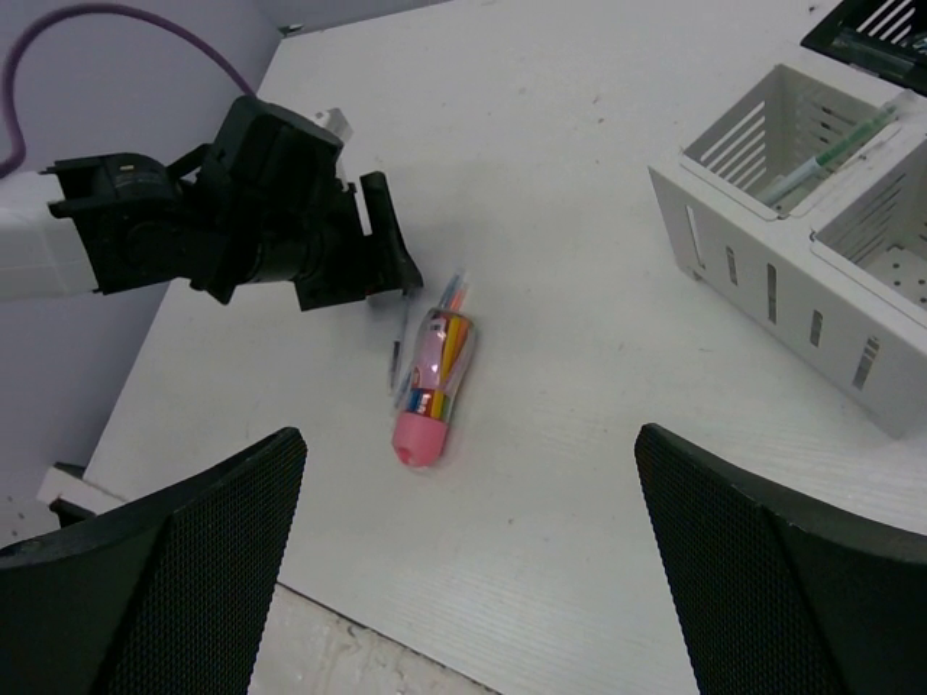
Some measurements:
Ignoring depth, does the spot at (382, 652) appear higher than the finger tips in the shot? no
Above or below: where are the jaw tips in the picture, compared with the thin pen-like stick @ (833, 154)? below
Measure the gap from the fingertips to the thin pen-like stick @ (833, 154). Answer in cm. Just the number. 28.5
